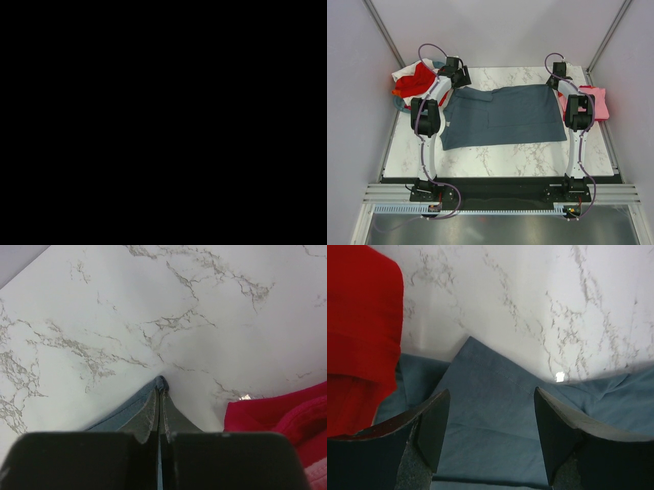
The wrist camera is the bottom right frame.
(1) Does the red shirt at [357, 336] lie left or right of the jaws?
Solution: left
